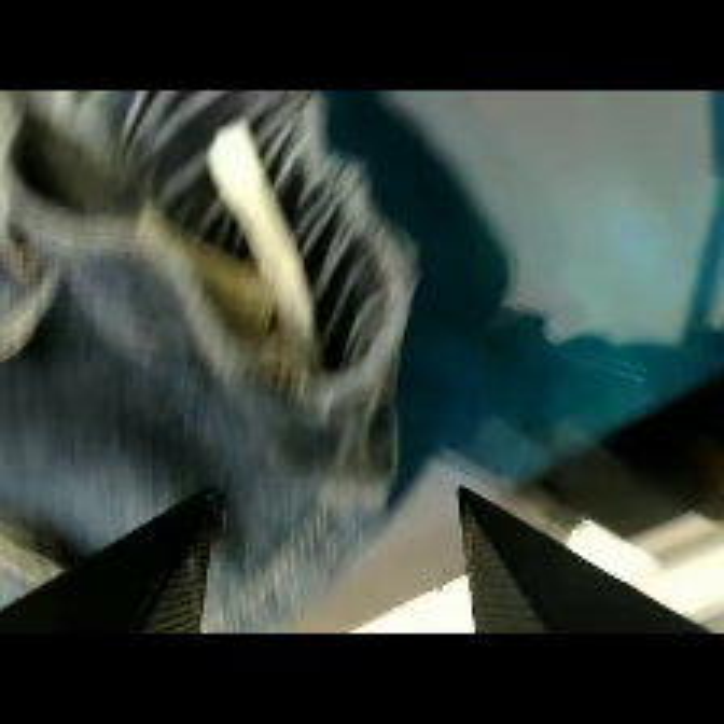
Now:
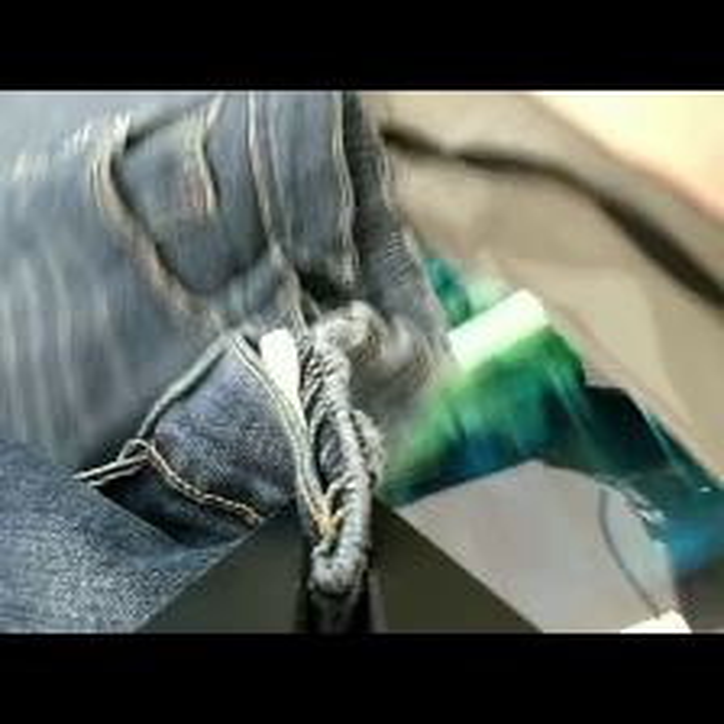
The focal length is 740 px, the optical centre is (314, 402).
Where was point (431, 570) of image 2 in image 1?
on the gripper
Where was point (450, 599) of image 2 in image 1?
on the gripper
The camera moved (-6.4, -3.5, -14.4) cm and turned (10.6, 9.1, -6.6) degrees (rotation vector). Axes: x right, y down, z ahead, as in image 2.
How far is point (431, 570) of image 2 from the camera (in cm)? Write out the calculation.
Same point in image 1: it moves with the camera, so can't triangulate
Depth by eye ≈ 12.2 cm
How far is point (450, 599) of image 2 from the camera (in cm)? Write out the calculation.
Same point in image 1: it moves with the camera, so can't triangulate
Depth by eye ≈ 11.4 cm
